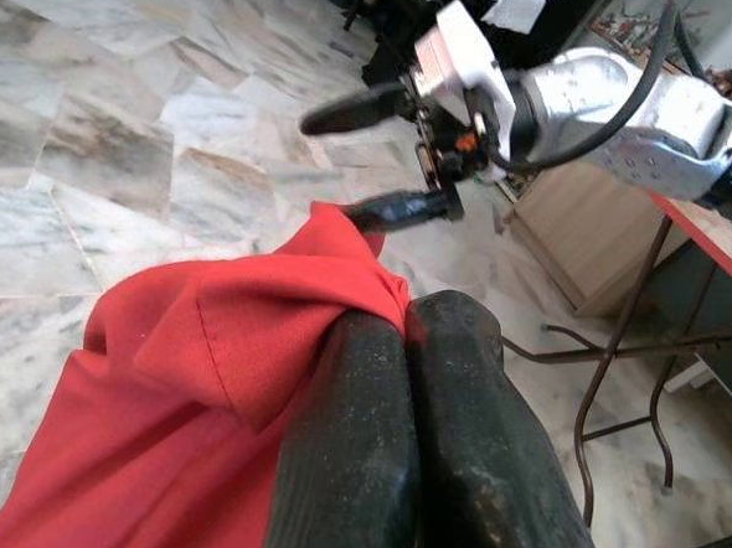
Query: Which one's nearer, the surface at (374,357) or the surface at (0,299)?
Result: The surface at (374,357).
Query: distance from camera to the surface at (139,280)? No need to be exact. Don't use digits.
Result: Twelve centimetres.
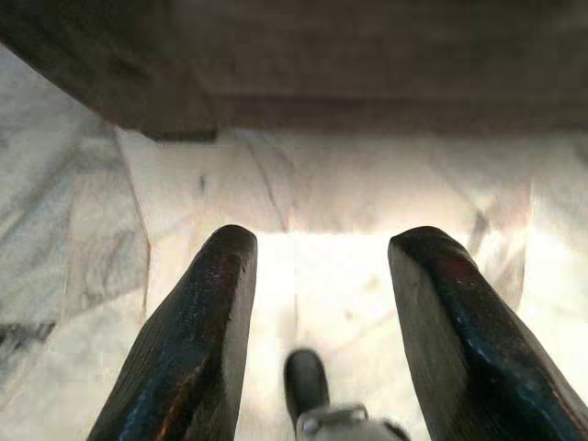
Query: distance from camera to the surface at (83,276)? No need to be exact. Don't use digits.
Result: Sixty-five centimetres.
